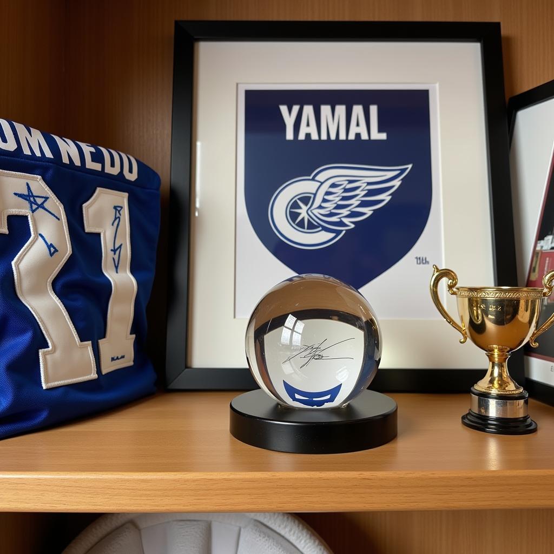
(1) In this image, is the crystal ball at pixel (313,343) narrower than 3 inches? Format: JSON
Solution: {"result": false}
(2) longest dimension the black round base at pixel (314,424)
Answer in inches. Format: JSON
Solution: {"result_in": 4.7}
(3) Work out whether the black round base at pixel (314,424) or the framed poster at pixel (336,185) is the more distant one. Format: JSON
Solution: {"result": "framed poster"}
